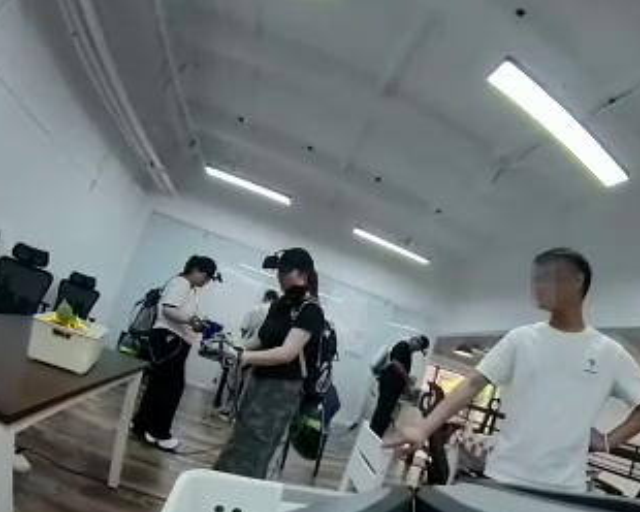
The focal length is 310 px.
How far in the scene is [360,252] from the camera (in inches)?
225.48

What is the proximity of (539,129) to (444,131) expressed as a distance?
1.032 meters

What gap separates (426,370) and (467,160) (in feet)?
11.846

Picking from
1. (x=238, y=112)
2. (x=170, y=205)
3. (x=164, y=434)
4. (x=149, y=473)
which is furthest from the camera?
(x=170, y=205)

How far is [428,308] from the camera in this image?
5.623m

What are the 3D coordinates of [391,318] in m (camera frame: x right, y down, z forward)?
(1.265, 1.124, 5.488)

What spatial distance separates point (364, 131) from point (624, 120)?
2844mm

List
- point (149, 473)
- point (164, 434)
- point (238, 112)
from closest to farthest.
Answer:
point (149, 473) → point (164, 434) → point (238, 112)

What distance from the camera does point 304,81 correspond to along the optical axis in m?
3.557

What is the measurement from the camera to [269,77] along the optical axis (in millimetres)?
3690

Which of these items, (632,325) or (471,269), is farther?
(471,269)

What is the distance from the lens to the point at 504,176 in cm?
341.3

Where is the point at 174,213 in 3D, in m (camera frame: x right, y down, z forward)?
(-2.428, -0.755, 5.403)

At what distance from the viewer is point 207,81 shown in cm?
406.0

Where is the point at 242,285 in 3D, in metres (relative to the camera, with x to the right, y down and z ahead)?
(-1.267, 0.461, 5.248)

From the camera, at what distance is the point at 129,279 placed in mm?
5013

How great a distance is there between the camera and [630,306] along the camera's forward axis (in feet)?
6.712

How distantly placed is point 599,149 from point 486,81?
4.557 feet

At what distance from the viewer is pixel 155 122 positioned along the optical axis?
4311mm

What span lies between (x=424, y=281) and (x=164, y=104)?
507.0 cm

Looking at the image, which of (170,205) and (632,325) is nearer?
(632,325)

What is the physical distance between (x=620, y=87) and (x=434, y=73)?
5.264 ft
